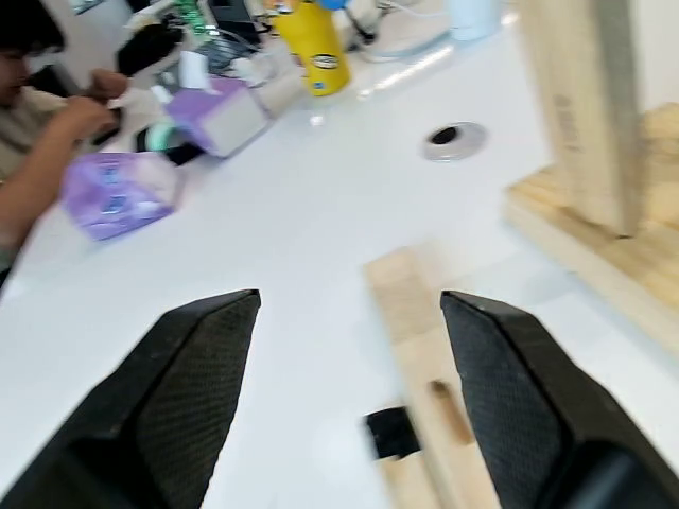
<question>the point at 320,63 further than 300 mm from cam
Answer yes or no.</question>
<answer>yes</answer>
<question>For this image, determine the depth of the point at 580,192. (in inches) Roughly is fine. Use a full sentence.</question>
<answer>From where the picture was taken, the point at 580,192 is about 7 in away.</answer>
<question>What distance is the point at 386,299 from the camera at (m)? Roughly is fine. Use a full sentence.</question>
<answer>The estimated depth of the point at 386,299 from the camera is 0.24 m.</answer>
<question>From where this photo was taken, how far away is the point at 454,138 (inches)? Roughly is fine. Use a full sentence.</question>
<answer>The range from the camera to the point at 454,138 is 13 in.</answer>
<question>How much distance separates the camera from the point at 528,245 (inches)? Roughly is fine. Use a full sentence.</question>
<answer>From the lens, the point at 528,245 is about 9 in away.</answer>
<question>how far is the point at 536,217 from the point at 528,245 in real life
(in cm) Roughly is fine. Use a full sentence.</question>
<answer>The point at 528,245 and the point at 536,217 sit about 2 cm from each other.</answer>
